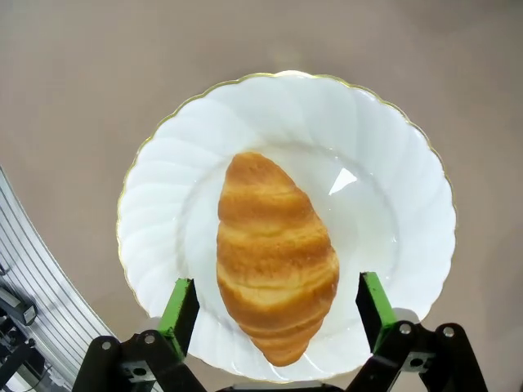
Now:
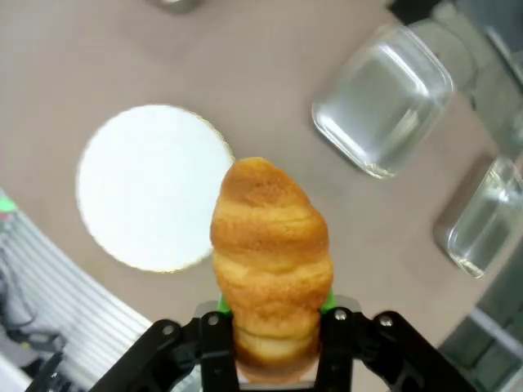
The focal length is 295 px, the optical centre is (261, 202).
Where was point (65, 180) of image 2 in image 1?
[97, 158]
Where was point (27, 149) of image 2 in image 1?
[38, 63]
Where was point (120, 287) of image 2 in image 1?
hidden
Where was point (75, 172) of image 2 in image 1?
[123, 152]
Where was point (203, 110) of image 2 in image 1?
[451, 158]
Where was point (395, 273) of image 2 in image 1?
out of view
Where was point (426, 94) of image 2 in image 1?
out of view
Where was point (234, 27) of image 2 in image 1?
out of view
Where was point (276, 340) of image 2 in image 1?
moved
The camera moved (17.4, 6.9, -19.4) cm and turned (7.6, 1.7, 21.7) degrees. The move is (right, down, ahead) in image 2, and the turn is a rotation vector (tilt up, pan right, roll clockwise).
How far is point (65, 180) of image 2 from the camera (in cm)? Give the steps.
In image 1: (97, 158)
Lens distortion: too large to triangulate
Estimated depth ≈ 36.8 cm
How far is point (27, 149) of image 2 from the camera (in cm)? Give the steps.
In image 1: (38, 63)
Lens distortion: too large to triangulate
Estimated depth ≈ 35.4 cm
